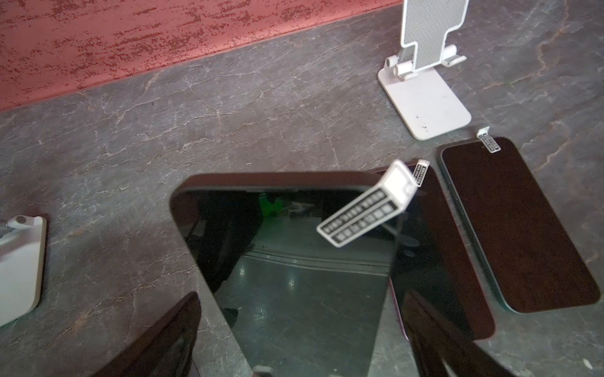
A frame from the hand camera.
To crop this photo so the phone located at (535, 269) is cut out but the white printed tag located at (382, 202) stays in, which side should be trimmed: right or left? right
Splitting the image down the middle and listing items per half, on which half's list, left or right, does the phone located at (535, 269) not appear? left
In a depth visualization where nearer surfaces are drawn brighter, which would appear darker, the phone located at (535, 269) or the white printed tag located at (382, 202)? the phone
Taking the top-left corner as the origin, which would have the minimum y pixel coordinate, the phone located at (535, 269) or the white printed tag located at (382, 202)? the white printed tag
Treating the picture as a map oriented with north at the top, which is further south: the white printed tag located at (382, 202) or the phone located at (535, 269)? the phone
